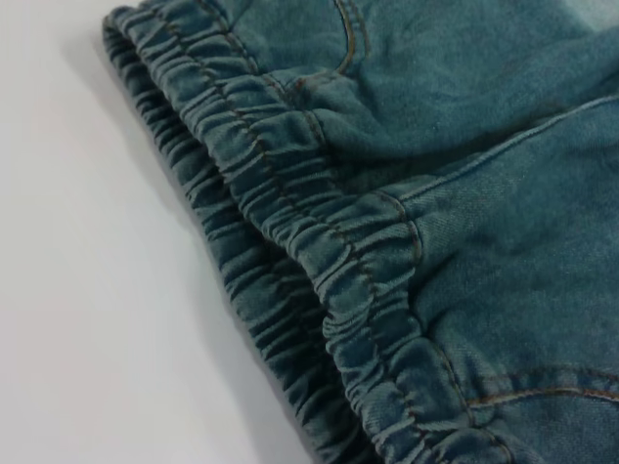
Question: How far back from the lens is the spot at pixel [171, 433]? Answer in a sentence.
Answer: The distance between the lens and the spot at pixel [171, 433] is 19.6 cm.

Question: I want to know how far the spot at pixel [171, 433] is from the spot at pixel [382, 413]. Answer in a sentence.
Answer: Measured in 3D, the distance from the spot at pixel [171, 433] to the spot at pixel [382, 413] is 7.0 cm.

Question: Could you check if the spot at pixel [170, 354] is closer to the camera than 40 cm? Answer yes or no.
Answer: Yes.

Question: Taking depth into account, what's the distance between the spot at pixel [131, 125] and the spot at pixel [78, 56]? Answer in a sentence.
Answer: Between the spot at pixel [131, 125] and the spot at pixel [78, 56], the distance is 3.9 cm.

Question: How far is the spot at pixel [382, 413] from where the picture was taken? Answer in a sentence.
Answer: The spot at pixel [382, 413] appears at a camera distance of 19.8 cm.

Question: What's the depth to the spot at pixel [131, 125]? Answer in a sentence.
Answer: The estimated depth of the spot at pixel [131, 125] from the camera is 24.4 cm.

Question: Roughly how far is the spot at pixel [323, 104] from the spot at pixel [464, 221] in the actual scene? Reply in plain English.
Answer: Straight-line distance, the spot at pixel [323, 104] to the spot at pixel [464, 221]: 7.4 cm.

